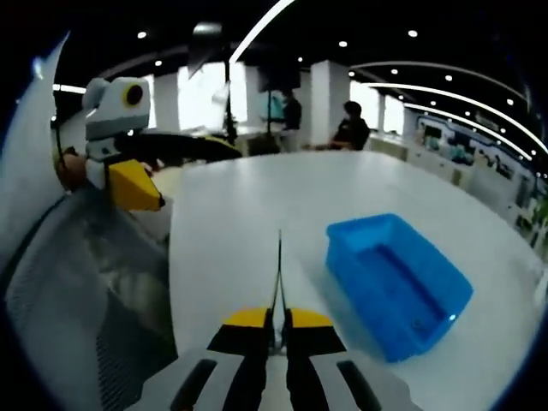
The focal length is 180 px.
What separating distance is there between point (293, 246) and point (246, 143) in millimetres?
2706

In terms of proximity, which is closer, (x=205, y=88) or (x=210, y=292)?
(x=210, y=292)

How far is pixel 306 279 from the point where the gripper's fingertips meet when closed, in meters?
0.088

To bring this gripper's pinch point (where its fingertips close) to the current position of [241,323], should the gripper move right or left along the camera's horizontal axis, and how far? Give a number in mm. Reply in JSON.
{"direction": "left", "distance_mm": 22}

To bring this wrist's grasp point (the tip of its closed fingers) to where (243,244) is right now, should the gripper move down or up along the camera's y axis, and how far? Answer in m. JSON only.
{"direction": "up", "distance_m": 0.025}

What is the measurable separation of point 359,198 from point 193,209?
0.378m

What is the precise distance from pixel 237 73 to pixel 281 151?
8.957 ft

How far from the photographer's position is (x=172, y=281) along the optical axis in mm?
195

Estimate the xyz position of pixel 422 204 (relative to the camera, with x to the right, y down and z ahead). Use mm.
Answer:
(408, -43, 387)

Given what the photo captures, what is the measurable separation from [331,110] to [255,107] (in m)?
1.767

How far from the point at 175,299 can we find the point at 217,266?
7.1cm

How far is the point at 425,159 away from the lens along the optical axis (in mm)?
1813

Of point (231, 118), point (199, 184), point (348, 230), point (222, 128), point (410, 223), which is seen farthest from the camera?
point (231, 118)

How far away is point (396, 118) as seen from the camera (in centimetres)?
452.2

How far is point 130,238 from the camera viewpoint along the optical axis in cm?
18.2

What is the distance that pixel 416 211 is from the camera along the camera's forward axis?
350mm

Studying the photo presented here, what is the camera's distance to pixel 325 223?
1.016 feet

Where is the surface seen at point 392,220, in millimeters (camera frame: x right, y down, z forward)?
(169, 1, 227)

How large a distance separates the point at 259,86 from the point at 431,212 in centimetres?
206.0

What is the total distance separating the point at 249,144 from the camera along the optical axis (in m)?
2.600

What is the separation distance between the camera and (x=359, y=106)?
1.556 m

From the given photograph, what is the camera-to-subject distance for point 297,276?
0.212 meters

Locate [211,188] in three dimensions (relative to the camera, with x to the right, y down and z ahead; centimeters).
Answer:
(-17.0, -8.0, 44.8)

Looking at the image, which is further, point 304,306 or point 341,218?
point 341,218

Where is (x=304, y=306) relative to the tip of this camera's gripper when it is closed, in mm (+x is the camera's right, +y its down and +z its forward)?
(25, 30, 50)

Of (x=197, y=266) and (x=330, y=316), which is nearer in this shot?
(x=330, y=316)

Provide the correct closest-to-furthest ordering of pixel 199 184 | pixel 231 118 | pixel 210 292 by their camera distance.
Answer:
pixel 210 292, pixel 199 184, pixel 231 118
